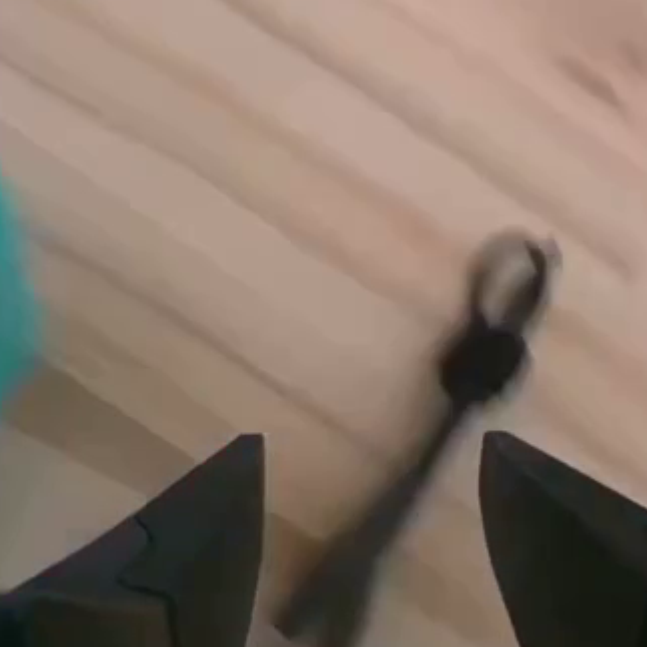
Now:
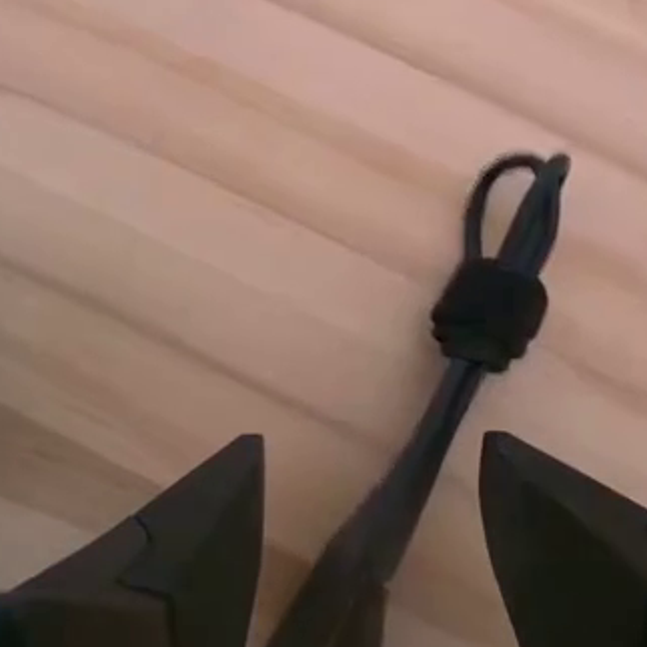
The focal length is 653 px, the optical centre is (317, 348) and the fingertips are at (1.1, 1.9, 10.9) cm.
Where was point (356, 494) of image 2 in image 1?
[356, 490]
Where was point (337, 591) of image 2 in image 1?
[342, 563]
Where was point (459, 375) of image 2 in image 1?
[450, 408]
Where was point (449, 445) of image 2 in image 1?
[436, 462]
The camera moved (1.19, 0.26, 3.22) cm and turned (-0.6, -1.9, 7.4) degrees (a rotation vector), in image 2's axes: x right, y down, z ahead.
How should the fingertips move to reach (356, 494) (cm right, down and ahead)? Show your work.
Match in image 1: (356, 490)
Lens distortion: small
With the camera's turn undone = (356, 490) rotated by (0.6, 1.9, -7.4) degrees = (395, 476)
Parallax in x = 395 − 356 = 39 px
Pixels from centre = 395 − 317 = 78 px
Depth = (focal length × move right − pixels from centre × move ahead) / parallax = (653 × 1.19 − 78 × 3.22) / 39 = (777.07 − 251.16) / 39 = 525.91 / 39 = 13.5 cm
Right of the camera = (x − centre x) × depth / focal length = (356 − 317) × 13.5 / 653 = 0.8 cm
Down from the camera = (y − centre y) × depth / focal length = (494 − 348) × 13.5 / 653 = 3.0 cm
From the fingertips = (right, down, depth) − fingertips = (0.8, 3.0, 13.5) − (1.1, 1.9, 10.9) = (-0.3, 1.1, 2.6) cm
Between the fingers? no
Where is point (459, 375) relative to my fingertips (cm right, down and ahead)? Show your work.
Match in image 1: (450, 408)
Lens distortion: small
With the camera's turn undone = (450, 408) rotated by (0.6, 1.9, -7.4) degrees = (479, 382)
Parallax in x = 479 − 459 = 20 px
Pixels from centre = 479 − 317 = 162 px
Depth = (focal length × move right − pixels from centre × move ahead) / parallax = (653 × 1.19 − 162 × 3.22) / 20 = (777.07 − 521.64) / 20 = 255.43 / 20 = 12.8 cm
Right of the camera = (x − centre x) × depth / focal length = (459 − 317) × 12.8 / 653 = 2.8 cm
Down from the camera = (y − centre y) × depth / focal length = (375 − 348) × 12.8 / 653 = 0.5 cm
From the fingertips = (right, down, depth) − fingertips = (2.8, 0.5, 12.8) − (1.1, 1.9, 10.9) = (1.7, -1.4, 1.9) cm
Between the fingers? no
